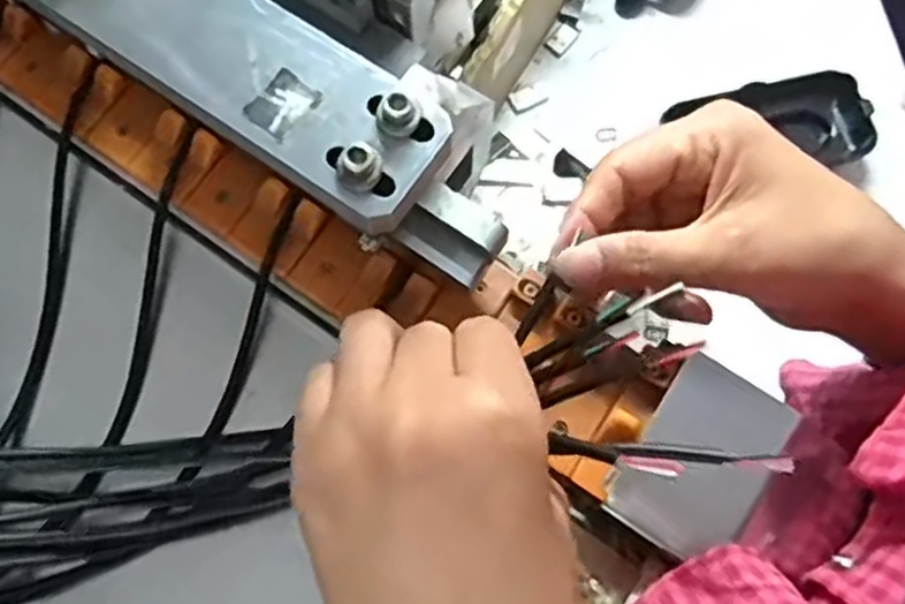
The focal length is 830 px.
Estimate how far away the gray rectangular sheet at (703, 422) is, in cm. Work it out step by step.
Endpoints: (755, 385), (653, 547)
Real size ≈ 6.3 cm
Size in pixels = √((755 − 653)² + (547 − 385)²) = 191 px
Distance = focal length × real size ÷ size in pixels = 830 × 6.3 ÷ 191 = 27.4 cm
